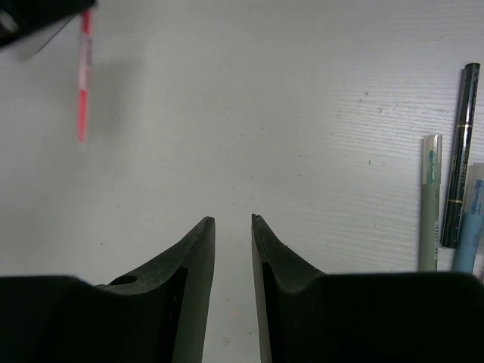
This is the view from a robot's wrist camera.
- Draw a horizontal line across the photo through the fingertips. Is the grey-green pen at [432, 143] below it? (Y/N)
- N
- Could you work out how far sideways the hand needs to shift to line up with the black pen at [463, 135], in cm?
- Right 17.1 centimeters
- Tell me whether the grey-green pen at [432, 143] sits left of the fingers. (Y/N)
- N
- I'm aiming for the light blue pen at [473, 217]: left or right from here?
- Right
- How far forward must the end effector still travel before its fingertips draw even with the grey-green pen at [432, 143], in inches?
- 3.5 inches
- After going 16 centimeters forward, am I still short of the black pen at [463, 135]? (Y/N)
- N
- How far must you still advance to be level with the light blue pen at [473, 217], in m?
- 0.038 meters
